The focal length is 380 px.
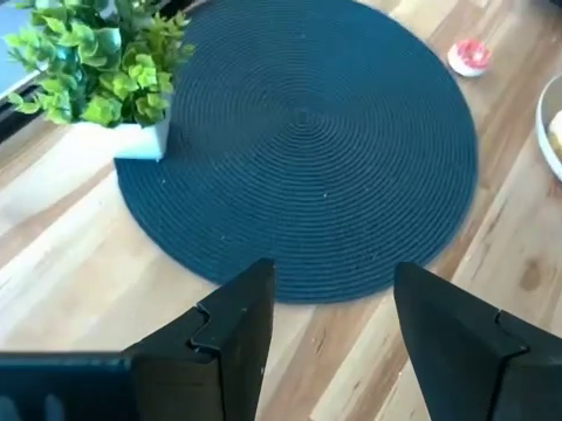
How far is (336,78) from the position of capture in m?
0.424

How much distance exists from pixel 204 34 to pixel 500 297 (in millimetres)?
415

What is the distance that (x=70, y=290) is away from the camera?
1.025ft

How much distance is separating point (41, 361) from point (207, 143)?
1.159 feet

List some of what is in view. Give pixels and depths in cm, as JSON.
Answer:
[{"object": "dark mat", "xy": [306, 129], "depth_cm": 39.3}]

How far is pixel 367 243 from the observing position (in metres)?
0.347

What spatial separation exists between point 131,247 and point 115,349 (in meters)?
0.082

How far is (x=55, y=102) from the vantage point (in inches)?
10.34

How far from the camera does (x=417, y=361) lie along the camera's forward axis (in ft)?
0.286

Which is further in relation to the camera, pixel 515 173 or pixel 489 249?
pixel 515 173

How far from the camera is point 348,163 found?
38.1 centimetres

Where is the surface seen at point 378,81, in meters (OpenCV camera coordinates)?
(0.113, -0.149, 0.429)

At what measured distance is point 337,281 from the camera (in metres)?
0.331

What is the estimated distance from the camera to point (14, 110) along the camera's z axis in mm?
367

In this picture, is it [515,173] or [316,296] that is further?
[515,173]

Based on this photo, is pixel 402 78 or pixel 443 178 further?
pixel 402 78

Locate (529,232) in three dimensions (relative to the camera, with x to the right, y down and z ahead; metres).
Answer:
(0.253, 0.022, 0.365)

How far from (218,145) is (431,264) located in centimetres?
23.4
